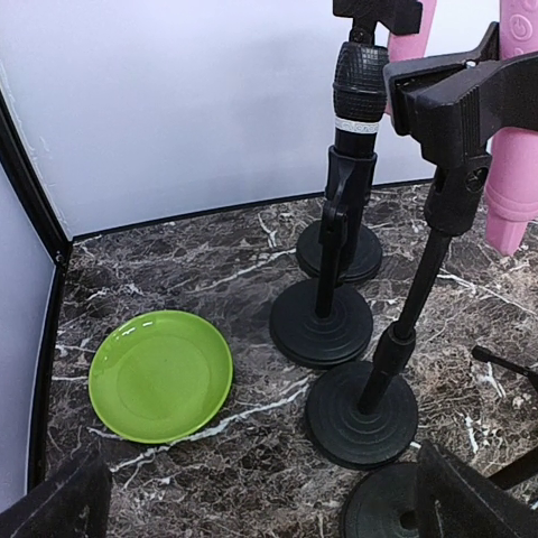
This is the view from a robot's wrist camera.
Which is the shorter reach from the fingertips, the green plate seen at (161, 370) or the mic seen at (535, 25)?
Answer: the mic
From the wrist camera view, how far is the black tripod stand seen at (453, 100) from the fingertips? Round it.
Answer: 0.12 metres
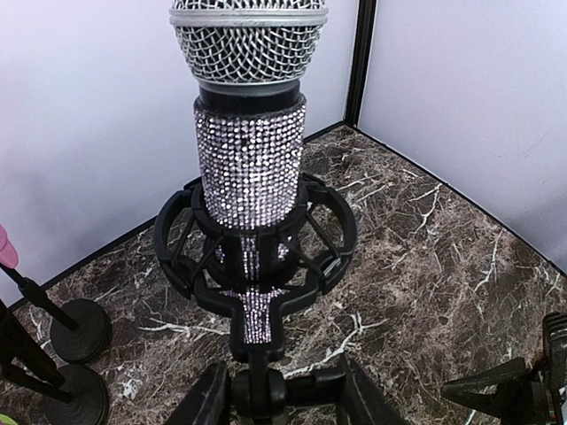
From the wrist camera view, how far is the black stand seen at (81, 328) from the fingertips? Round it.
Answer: 0.42 metres
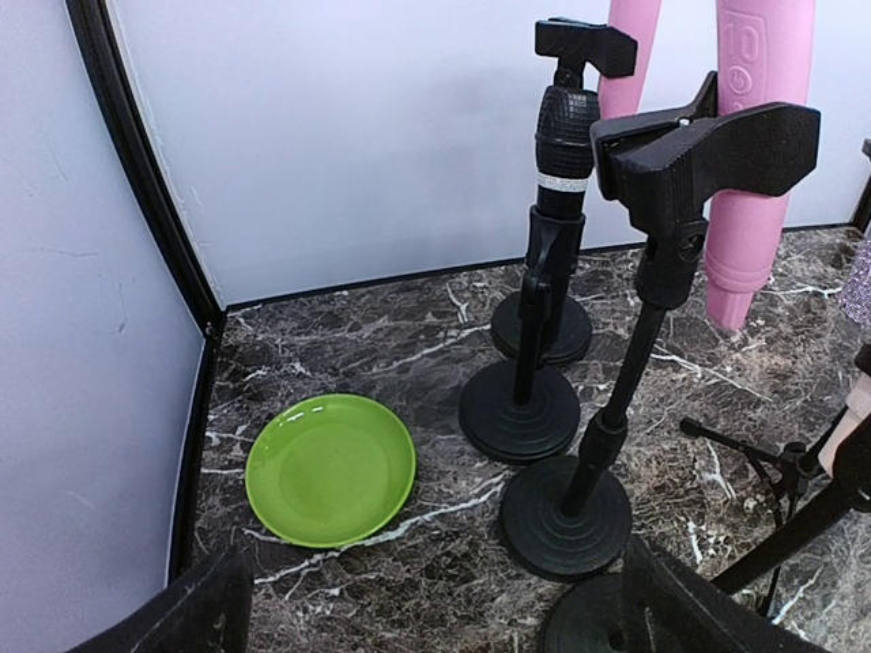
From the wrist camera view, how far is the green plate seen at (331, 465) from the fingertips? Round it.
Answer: 0.32 metres
